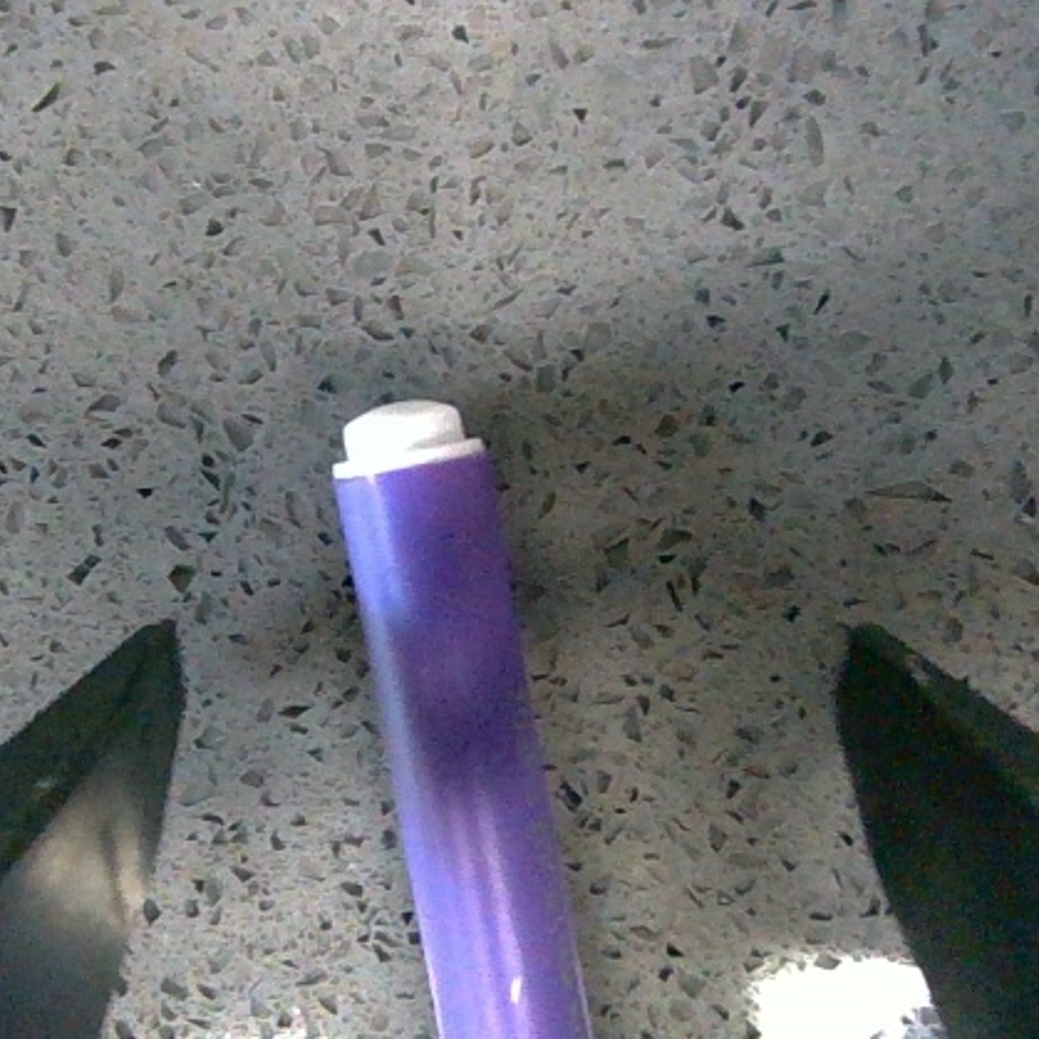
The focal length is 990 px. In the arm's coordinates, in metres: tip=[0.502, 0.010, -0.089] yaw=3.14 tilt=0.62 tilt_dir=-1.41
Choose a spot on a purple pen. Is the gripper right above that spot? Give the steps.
Purple pen: pixel (450, 720)
Where the gripper would land: (495, 666)
Offset right in the picture: about -0.004 m
Offset up in the picture: about -0.004 m
Picture right, in the arm's axes = (cos(yaw), sin(yaw)) = (cos(3.14), sin(3.14)) = (-1.000, 0.002)
Picture up, in the arm's axes = (-sin(yaw), cos(yaw)) = (-0.002, -1.000)
Move = offset right * picture right + offset up * picture up = -0.004 * (-1.000, 0.002) + (-0.004) * (-0.002, -1.000) = (0.004, 0.004) m
New position = tip + move = (0.502, 0.010) + (0.004, 0.004) = (0.506, 0.014) m
Distance to move = sqrt(0.004^2 + 0.004^2) = 0.006 m
Lined up (within 0.02 m)? 0.006 < 0.02, so yes
